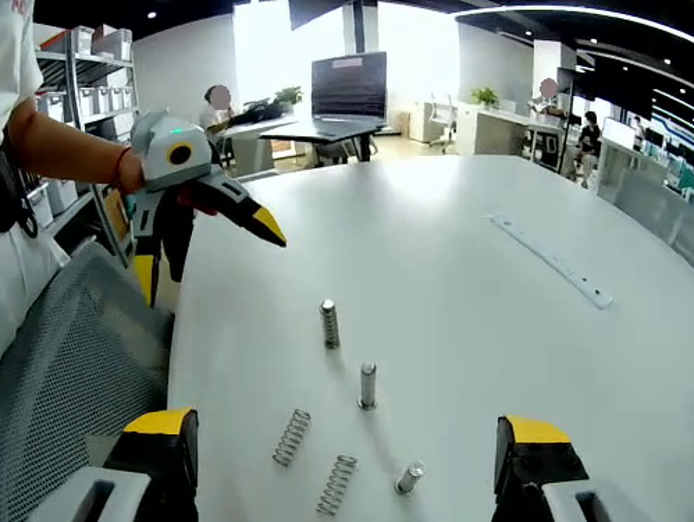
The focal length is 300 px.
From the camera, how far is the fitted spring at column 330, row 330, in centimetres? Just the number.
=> 29.1
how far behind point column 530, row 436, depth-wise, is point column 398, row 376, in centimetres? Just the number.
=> 16.9
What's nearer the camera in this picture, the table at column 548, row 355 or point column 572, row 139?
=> table at column 548, row 355
